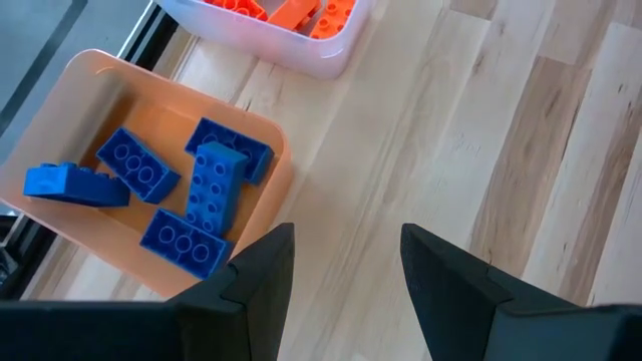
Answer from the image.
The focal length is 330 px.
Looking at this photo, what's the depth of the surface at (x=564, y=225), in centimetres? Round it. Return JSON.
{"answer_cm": 24}

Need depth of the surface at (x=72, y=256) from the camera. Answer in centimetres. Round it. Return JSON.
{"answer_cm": 28}

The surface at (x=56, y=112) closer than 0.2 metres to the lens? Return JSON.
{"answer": false}

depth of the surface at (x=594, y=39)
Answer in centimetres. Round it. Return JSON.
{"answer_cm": 27}

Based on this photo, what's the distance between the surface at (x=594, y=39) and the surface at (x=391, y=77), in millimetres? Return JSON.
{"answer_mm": 169}

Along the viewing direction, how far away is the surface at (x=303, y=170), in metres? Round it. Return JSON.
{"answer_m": 0.28}

